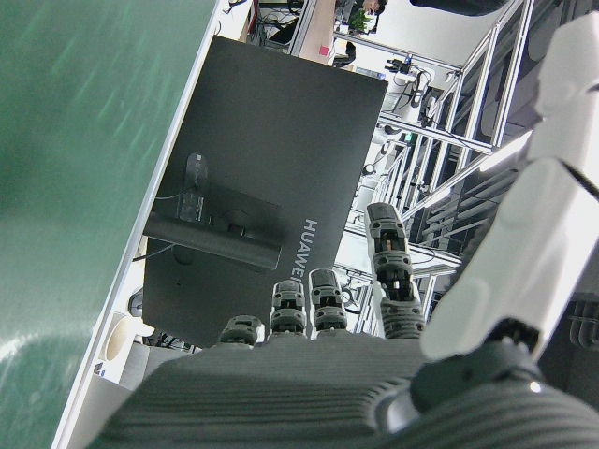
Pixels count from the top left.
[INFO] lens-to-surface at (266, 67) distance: 60.3 centimetres
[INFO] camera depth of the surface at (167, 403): 7.9 centimetres
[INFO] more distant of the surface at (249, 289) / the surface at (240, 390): the surface at (249, 289)
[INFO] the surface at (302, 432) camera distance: 7.2 centimetres
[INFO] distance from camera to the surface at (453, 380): 6.9 centimetres
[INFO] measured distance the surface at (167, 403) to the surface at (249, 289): 63.8 centimetres
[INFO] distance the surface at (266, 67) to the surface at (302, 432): 59.2 centimetres
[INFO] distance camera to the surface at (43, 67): 13.4 centimetres
